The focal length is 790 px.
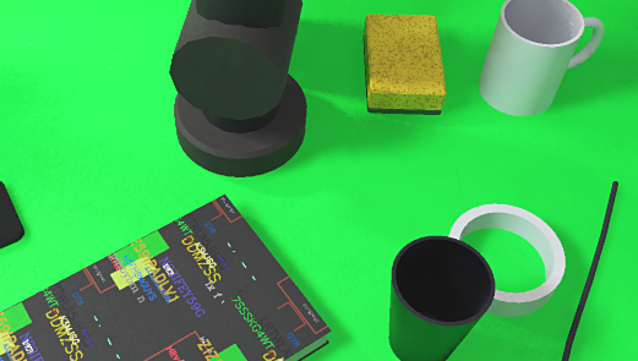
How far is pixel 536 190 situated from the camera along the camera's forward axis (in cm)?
72.3

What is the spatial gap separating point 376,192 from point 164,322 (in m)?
0.23

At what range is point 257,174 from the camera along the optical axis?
707 mm

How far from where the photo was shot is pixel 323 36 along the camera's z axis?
82.6cm

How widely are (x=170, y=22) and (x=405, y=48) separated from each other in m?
0.25

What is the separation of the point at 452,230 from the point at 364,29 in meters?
0.26

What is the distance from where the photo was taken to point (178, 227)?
2.132 ft

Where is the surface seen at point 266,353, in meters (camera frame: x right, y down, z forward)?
(-0.039, 0.128, 0.589)

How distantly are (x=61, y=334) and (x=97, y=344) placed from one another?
29 mm

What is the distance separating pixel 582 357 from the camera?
2.062ft

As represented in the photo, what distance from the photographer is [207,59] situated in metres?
0.60

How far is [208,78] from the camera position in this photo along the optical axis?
24.52 inches

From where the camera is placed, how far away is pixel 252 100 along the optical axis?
0.64m

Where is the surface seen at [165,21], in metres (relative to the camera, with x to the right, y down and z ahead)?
(-0.162, -0.169, 0.827)

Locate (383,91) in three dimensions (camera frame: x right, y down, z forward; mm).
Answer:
(60, -83, 742)

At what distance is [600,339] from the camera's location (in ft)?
2.10
